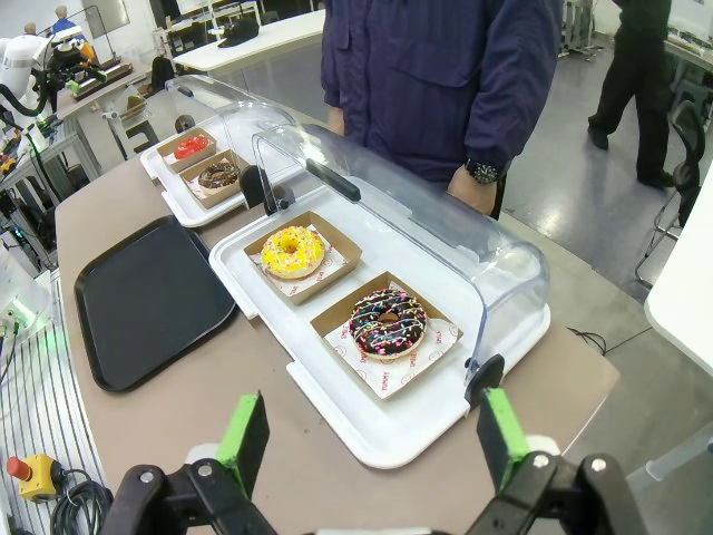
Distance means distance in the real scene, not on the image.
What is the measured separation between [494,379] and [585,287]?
124.4cm

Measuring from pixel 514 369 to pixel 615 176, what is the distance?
1.885 metres

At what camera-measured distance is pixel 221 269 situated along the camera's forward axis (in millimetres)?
583

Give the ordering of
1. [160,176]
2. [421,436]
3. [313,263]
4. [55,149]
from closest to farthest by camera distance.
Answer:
[421,436] < [313,263] < [160,176] < [55,149]

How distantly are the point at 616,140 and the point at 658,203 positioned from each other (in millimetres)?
605

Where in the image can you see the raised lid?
(446, 223)

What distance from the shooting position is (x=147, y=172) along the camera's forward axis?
907 mm

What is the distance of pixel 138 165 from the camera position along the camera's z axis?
0.960m

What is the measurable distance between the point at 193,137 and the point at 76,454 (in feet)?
2.453

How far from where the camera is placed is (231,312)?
1.817ft

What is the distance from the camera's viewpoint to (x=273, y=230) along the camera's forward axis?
63.4cm

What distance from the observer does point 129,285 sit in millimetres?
637

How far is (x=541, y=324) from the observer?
0.437 meters

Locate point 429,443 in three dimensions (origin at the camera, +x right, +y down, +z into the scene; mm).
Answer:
(78, 160, 374)

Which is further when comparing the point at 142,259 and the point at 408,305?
the point at 142,259

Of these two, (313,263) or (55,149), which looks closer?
(313,263)

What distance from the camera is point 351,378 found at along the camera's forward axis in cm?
45.4

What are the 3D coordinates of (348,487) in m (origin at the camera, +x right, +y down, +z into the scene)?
(-0.002, 0.213, 0.382)
